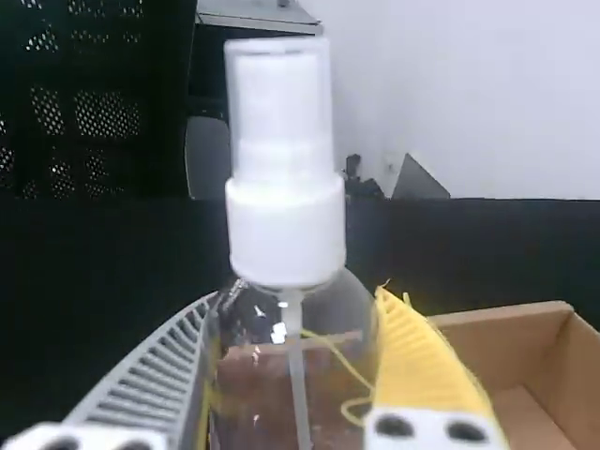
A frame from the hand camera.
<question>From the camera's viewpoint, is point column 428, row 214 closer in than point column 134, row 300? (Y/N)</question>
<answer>N.</answer>
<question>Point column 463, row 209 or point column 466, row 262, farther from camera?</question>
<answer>Point column 463, row 209.</answer>
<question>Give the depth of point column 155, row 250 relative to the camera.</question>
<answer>Around 316 mm.</answer>
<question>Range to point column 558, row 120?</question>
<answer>Around 780 mm.</answer>
